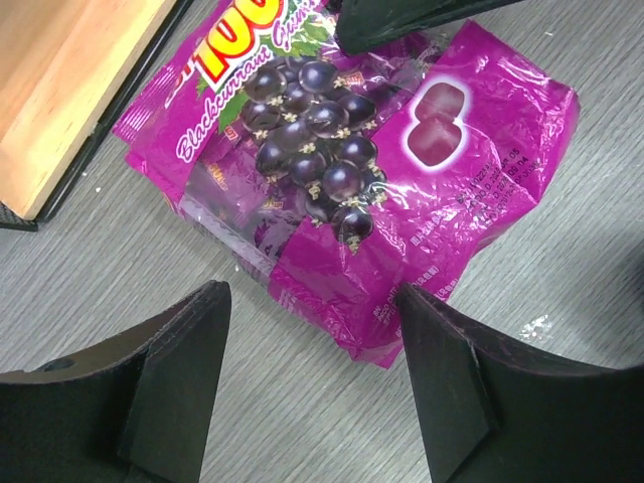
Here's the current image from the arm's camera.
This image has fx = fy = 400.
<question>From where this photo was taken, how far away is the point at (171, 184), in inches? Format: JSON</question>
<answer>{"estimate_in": 6.6}</answer>
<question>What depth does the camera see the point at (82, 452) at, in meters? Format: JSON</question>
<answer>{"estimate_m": 0.061}</answer>
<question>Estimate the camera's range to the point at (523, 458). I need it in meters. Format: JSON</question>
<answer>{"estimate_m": 0.065}</answer>
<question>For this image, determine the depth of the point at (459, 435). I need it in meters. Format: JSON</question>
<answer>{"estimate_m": 0.089}</answer>
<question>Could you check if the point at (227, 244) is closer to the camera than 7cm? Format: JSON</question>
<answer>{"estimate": false}</answer>
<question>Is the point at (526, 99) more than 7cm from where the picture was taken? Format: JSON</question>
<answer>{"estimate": true}</answer>
